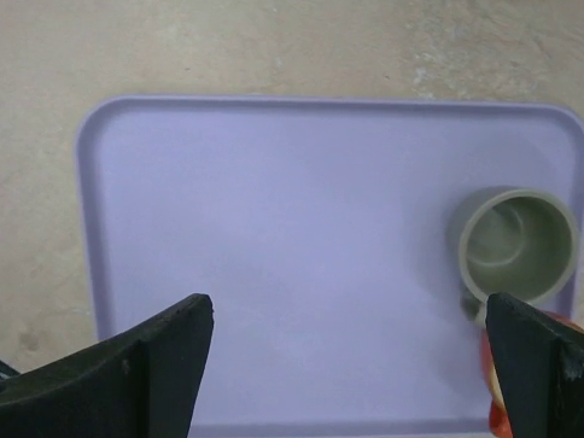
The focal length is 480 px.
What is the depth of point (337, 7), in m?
0.271
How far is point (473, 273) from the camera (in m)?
0.290
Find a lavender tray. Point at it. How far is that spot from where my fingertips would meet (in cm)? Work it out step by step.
Where the fingertips would meet: pixel (348, 300), depth ≈ 15.0 cm
Lavender tray: pixel (299, 210), depth ≈ 29.5 cm
Forward = object depth - fingertip depth = 29.5 - 15.0 = 14.5 cm
Right of the fingertips ≈ -3.1 cm
Down from the fingertips ≈ -4.0 cm
Distance = √(forward² + right² + down²) = √(14.5² + (-3.1)² + (-4.0)²) = 15.4 cm
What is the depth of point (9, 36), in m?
0.264
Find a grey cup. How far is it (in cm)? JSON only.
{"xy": [514, 237], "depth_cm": 29.8}
